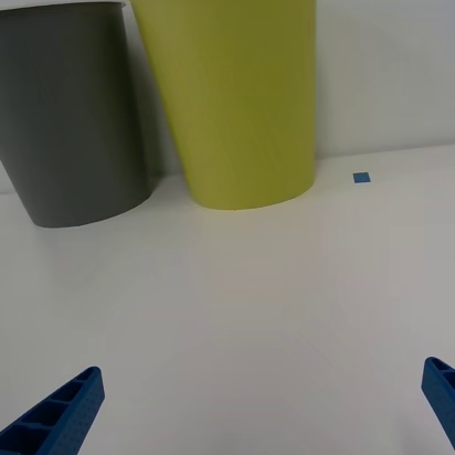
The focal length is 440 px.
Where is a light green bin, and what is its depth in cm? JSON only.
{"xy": [236, 84], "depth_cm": 42.1}
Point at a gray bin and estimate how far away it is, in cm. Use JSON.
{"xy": [72, 128], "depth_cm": 46.3}
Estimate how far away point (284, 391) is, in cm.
24.0
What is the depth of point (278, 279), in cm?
34.7
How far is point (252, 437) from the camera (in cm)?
21.5
